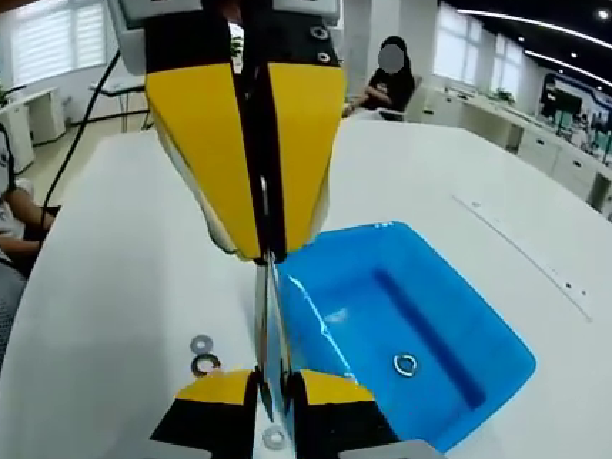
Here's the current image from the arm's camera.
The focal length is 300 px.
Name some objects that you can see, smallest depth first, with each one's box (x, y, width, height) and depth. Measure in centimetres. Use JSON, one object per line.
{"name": "metal washer", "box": [262, 425, 25, 25], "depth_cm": 14.4}
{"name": "metal washer", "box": [190, 334, 23, 21], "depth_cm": 19.6}
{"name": "blue plastic tray", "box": [278, 222, 258, 230], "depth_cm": 23.1}
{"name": "white cabinet", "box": [424, 93, 40, 34], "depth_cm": 261.1}
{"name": "white cabinet", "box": [24, 90, 42, 54], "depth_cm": 283.7}

